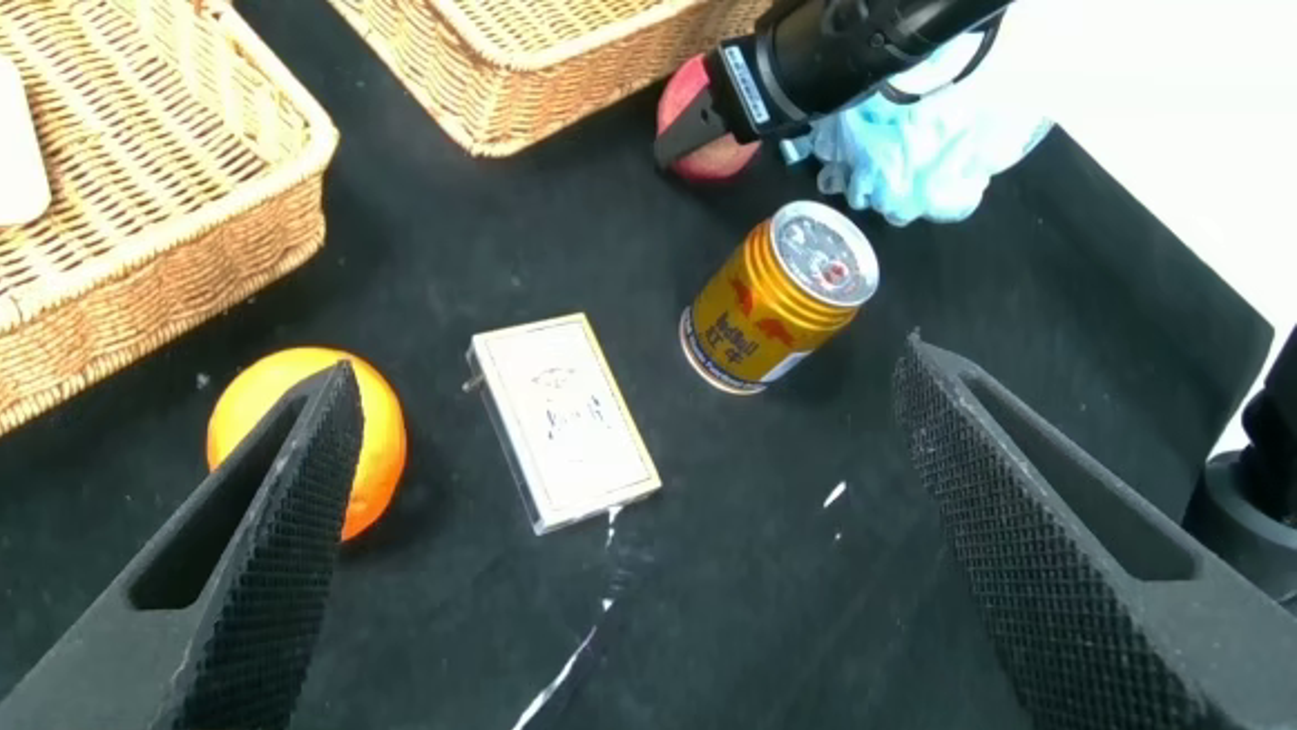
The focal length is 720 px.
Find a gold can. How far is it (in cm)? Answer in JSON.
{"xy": [784, 298], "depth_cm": 33.7}
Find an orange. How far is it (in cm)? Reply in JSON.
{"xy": [262, 382], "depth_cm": 25.0}
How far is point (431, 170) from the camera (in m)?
0.40
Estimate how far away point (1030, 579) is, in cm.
9.1
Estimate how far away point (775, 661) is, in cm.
33.9
